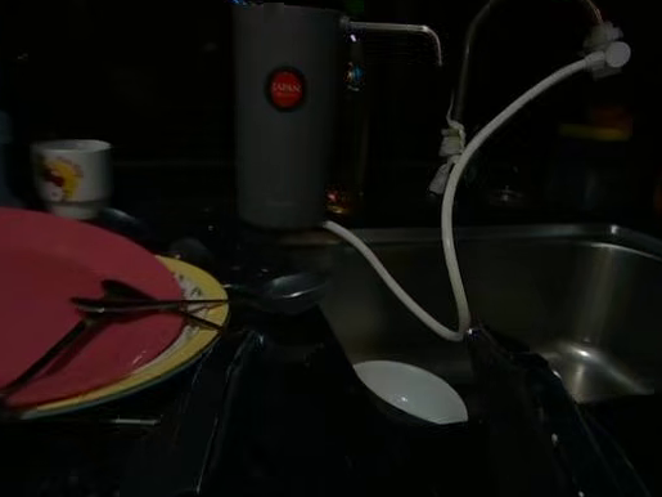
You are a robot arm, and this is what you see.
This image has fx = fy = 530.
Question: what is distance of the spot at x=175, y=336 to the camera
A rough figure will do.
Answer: 319mm

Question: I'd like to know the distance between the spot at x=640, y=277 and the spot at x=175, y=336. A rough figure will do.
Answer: 657mm

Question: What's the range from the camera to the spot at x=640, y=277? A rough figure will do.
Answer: 714mm

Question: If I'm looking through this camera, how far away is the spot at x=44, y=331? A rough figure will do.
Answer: 309mm

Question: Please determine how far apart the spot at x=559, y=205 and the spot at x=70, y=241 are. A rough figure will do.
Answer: 687mm

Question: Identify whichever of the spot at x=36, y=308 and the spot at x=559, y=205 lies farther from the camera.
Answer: The spot at x=559, y=205

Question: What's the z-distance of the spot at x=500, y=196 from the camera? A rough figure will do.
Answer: 779mm

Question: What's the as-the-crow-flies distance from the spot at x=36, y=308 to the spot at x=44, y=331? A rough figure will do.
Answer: 25mm

